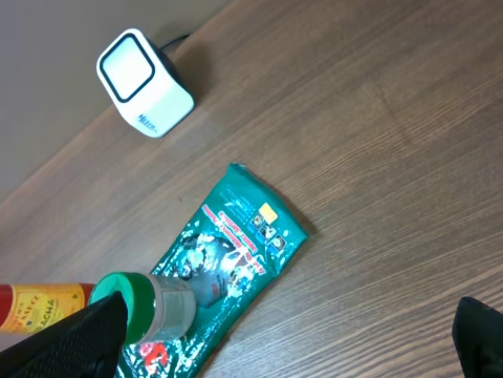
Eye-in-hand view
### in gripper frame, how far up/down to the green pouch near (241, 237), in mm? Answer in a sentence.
The up/down offset of the green pouch near (241, 237) from the tool axis, in the gripper frame, is 123 millimeters down.

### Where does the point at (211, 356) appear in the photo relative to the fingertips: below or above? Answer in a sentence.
In the photo, the point at (211, 356) is below the fingertips.

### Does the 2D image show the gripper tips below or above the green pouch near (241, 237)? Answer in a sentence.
In the 2D image, the gripper tips are below the green pouch near (241, 237).

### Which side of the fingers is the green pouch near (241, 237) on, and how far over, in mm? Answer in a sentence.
The left/right displacement of the green pouch near (241, 237) relative to the tool tip is 52 millimeters left.

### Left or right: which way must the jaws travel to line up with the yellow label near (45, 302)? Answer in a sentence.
To reach the yellow label near (45, 302), the hand has to go left.

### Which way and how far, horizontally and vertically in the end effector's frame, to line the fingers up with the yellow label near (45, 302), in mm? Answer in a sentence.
The in-plane displacement from the gripper axis to the yellow label near (45, 302) amounts to 263 millimeters left and 189 millimeters down.

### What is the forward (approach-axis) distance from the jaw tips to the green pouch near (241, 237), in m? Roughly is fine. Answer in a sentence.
Measured along the approach axis, the fingertips are short of the green pouch near (241, 237) by 0.23 meters.

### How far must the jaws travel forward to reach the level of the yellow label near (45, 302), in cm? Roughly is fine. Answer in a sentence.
The fingertips would draw even with the yellow label near (45, 302) after a forward move of 20 centimeters.

